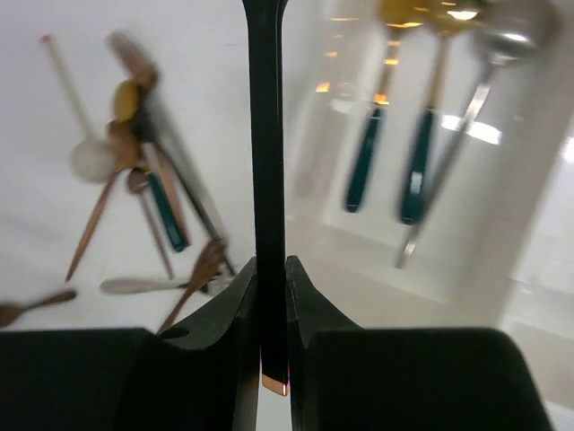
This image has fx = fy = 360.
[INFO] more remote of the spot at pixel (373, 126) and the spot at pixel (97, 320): the spot at pixel (97, 320)
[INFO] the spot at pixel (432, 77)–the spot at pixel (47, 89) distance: 409 mm
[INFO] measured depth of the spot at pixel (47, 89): 400 mm
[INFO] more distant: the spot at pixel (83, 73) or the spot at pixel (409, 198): the spot at pixel (83, 73)
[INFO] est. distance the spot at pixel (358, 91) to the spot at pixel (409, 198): 96 mm
